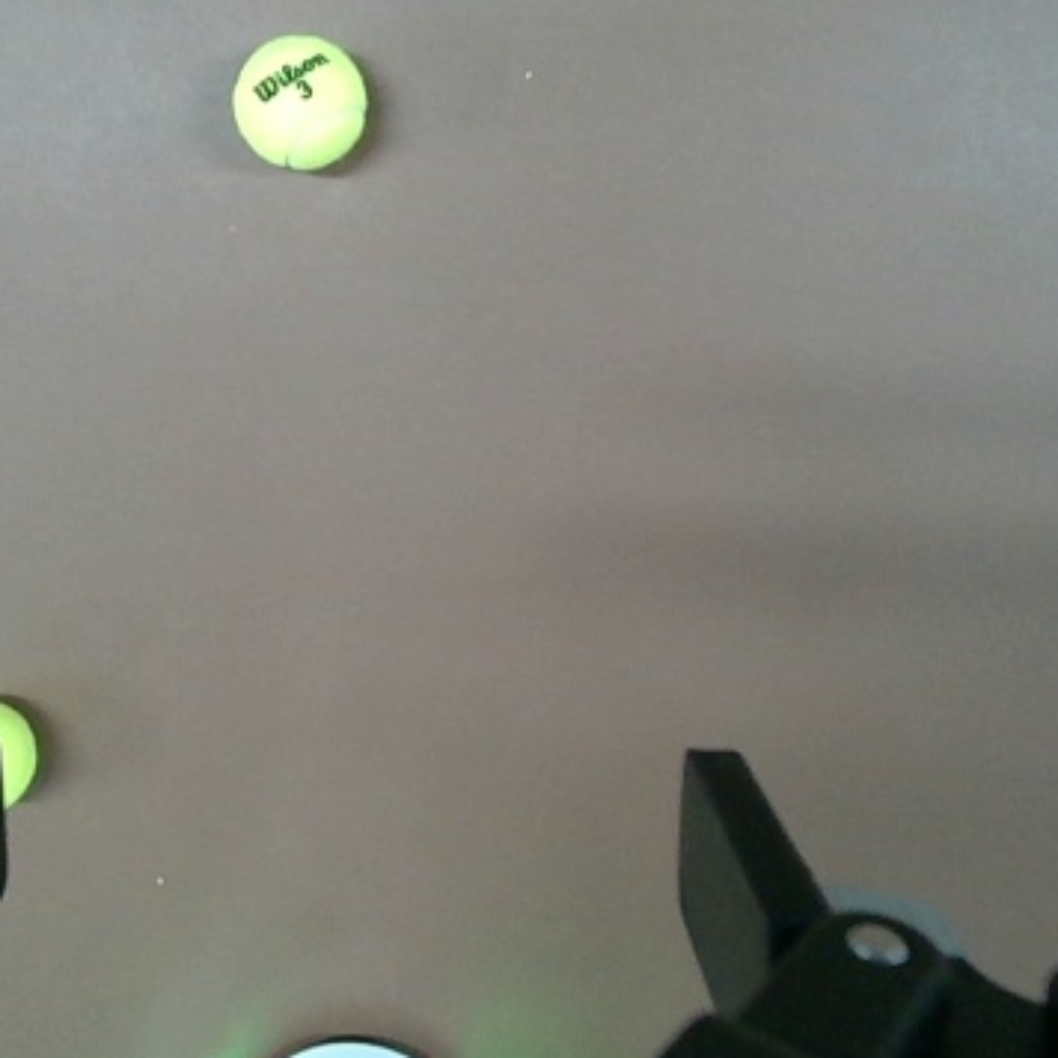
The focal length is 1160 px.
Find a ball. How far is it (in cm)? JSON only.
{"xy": [298, 90], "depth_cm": 57.8}
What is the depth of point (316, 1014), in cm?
72.0
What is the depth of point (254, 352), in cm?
65.7
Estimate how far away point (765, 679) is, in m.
0.68
